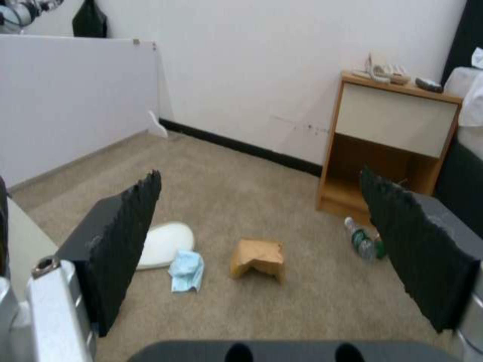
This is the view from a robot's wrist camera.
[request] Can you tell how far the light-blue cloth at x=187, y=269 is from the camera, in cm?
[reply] 69.1
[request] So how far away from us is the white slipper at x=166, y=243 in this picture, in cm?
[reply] 75.1
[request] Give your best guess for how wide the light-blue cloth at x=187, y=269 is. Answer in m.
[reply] 0.100
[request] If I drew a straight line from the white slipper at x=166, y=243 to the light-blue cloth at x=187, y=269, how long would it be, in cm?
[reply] 10.8
